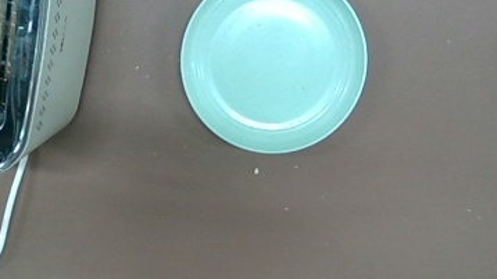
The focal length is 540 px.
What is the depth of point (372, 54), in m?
0.600
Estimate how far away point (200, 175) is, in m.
0.620
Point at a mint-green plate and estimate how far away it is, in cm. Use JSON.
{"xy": [275, 57], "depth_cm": 59.0}
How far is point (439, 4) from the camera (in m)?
0.592
